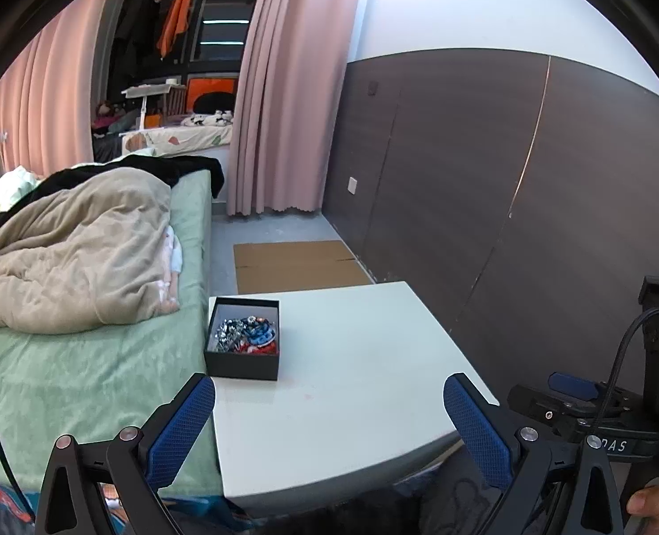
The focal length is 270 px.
Query: Depth estimate for the white table at [347, 408], please.
Result: Around 34.6 centimetres.
Query: Depth estimate for the spot at [153, 165], please.
Result: Around 101.4 centimetres.
Query: Depth estimate for the spot at [397, 212], please.
Result: Around 120.5 centimetres.
Query: Depth estimate for the spot at [424, 442], please.
Result: Around 30.4 centimetres.
Query: Depth estimate for the spot at [383, 518], please.
Result: Around 47.4 centimetres.
Query: Depth estimate for the spot at [458, 76], please.
Result: Around 74.9 centimetres.
Query: From where the camera is, is the spot at [273, 388] the more distant one compared to the spot at [453, 352]? True or false?
Result: False.
Query: Measure the white table at [347, 408] to the spot at [453, 352], straight line.
Result: Around 24.2 centimetres.
